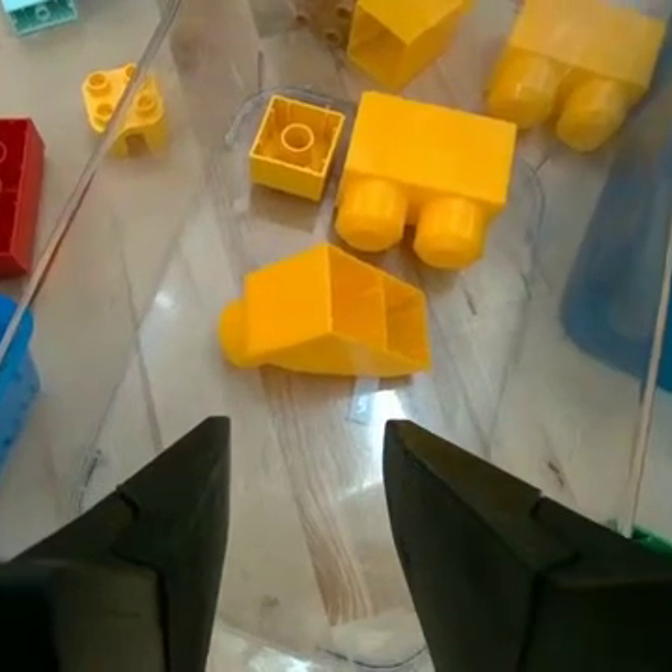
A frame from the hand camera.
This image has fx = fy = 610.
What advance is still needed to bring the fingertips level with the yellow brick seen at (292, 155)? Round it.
about 0.16 metres
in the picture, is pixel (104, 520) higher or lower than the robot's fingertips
lower
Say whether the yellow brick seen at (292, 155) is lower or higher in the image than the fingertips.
higher
